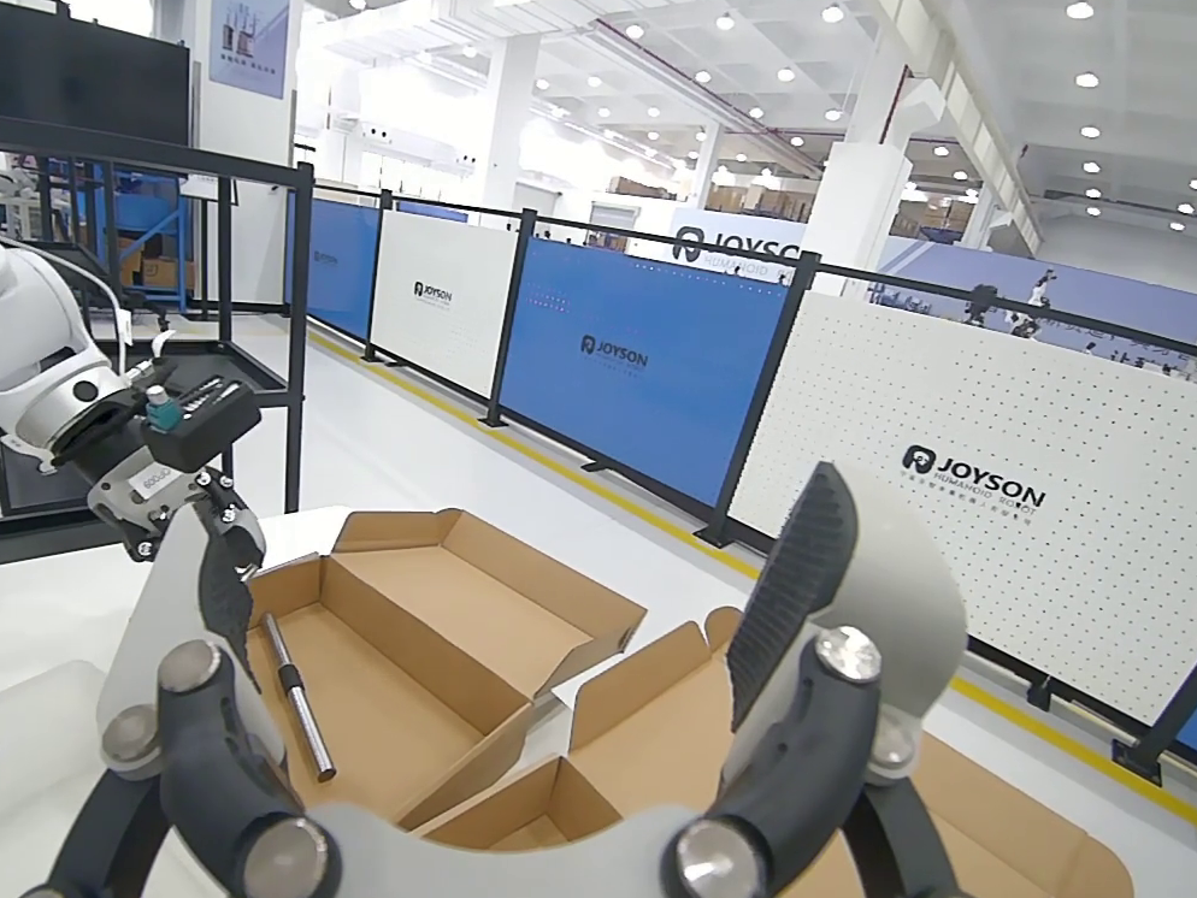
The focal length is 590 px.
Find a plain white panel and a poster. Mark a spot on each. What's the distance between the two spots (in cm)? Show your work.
Plain white panel: pixel (435, 290), depth ≈ 310.9 cm
Poster: pixel (246, 27), depth ≈ 252.8 cm
Gap across the image ≈ 134.3 cm
Depth gap = 310.9 − 252.8 = 58.1 cm
Distance = √(gap across the image² + depth gap²) = √(134.3² + 58.1²) = 146.3 cm
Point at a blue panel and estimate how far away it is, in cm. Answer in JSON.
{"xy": [618, 349], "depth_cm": 234.5}
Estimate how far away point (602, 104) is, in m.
5.51
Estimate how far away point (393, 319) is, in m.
3.41
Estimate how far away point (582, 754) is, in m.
0.44
